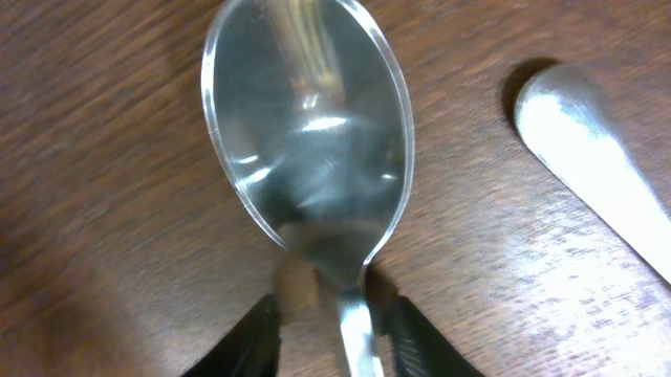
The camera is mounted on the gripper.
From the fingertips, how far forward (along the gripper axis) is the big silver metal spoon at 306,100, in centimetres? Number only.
1.2
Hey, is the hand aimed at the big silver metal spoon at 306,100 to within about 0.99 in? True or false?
false
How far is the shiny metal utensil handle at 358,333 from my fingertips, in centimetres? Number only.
1.0
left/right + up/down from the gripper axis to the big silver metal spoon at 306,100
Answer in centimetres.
0.6 left and 5.6 up
